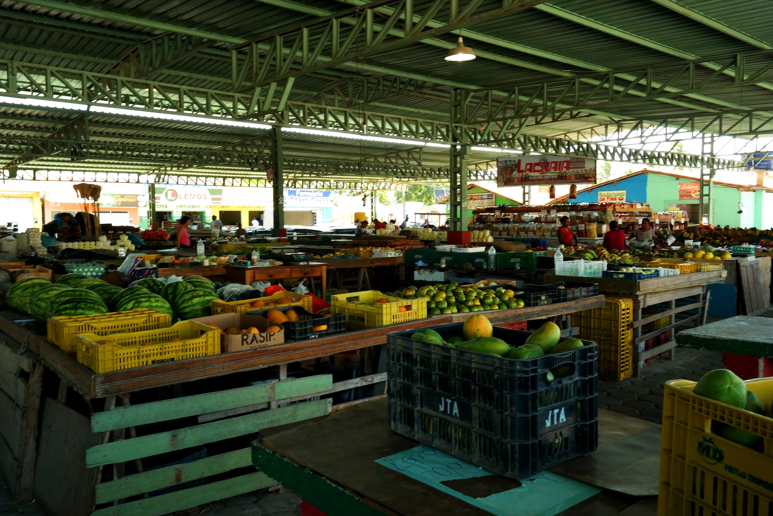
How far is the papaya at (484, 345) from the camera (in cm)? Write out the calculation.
Edge pixels: (459, 343), (509, 351)
Actual size ≈ 17.6 cm
Size in the image = √((509 - 459)² + (351 - 343)²) = 51 px
Focal length ≈ 570 px
Depth = focal length × actual size / size in the image = 570 × 17.6 / 51 = 196.7 cm
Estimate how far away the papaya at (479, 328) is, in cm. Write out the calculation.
Edge pixels: (463, 326), (492, 327)
Actual size ≈ 11.9 cm
Size in the image = √((492 - 463)² + (327 - 326)²) = 29 px
Depth = focal length × actual size / size in the image = 570 × 11.9 / 29 = 233.9 cm
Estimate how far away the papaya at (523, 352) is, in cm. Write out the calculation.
Edge pixels: (506, 356), (543, 351)
Actual size ≈ 12.5 cm
Size in the image = √((543 - 506)² + (356 - 351)²) = 37 px
Depth = focal length × actual size / size in the image = 570 × 12.5 / 37 = 192.6 cm
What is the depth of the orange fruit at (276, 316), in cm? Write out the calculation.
Edge pixels: (267, 312), (288, 320)
Actual size ≈ 15.5 cm
Size in the image = √((288 - 267)² + (320 - 312)²) = 22 px
Depth = focal length × actual size / size in the image = 570 × 15.5 / 22 = 401.6 cm
